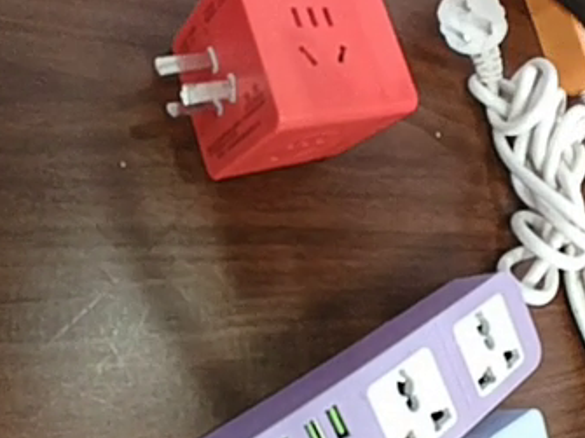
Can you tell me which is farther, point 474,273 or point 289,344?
point 474,273

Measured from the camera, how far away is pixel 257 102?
7.11 inches

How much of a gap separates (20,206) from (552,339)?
27.3 centimetres

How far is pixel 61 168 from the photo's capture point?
0.196 m

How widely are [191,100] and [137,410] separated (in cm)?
10.6

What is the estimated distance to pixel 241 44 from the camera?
180mm

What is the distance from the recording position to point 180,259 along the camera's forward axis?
0.209 m

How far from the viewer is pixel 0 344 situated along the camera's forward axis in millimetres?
172

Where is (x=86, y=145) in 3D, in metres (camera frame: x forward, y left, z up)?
(0.202, 0.074, 0.027)

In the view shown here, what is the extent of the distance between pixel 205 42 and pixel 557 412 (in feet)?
0.858

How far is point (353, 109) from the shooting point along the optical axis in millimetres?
187

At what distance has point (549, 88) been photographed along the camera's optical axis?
275 mm

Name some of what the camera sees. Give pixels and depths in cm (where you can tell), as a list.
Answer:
- bundled white cable [575,246]
- white plug [470,16]: 26.8 cm
- purple power strip [365,431]: 19.4 cm

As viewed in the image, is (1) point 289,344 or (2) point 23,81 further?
(1) point 289,344

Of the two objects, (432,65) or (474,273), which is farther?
(432,65)

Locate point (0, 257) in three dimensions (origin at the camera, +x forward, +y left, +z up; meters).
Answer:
(0.179, 0.097, -0.011)

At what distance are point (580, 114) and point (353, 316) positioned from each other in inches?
6.54

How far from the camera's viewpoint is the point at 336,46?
0.188m
